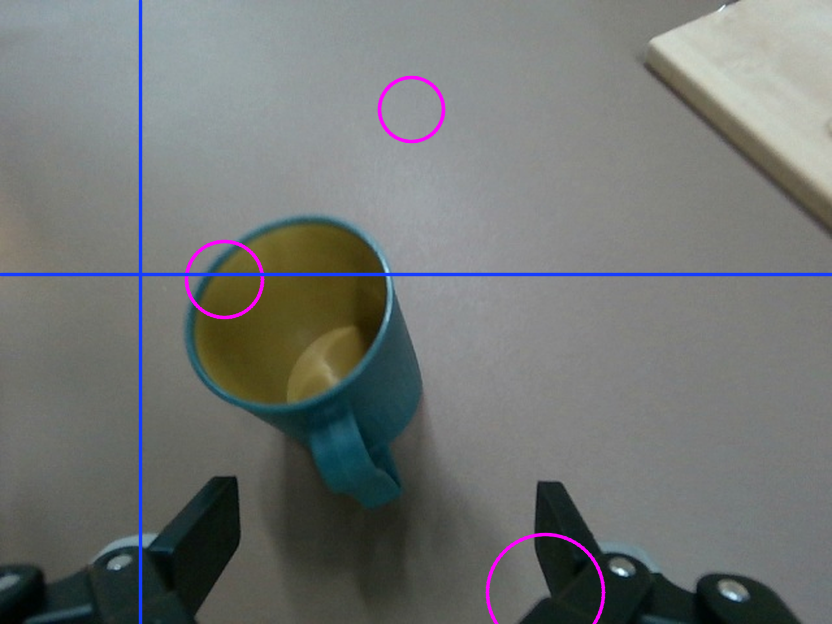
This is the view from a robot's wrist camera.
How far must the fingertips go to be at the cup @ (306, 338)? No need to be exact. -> 13 cm
